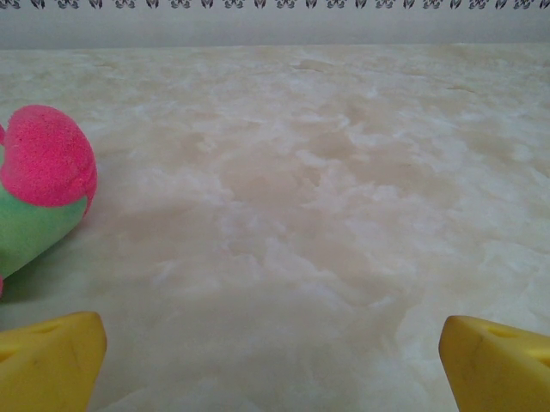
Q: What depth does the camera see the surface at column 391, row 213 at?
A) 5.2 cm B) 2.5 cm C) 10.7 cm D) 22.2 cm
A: D) 22.2 cm
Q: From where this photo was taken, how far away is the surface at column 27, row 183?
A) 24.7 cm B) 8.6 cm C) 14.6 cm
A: C) 14.6 cm
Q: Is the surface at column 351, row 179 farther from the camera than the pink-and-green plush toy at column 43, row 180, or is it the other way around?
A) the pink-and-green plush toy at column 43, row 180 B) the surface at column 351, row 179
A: B) the surface at column 351, row 179
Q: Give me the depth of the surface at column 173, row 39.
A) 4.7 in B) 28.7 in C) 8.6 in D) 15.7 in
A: D) 15.7 in
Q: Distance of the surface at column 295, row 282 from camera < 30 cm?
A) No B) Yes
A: B) Yes
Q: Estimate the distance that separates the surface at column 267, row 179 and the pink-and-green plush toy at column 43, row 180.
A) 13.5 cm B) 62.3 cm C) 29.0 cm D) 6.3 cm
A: A) 13.5 cm
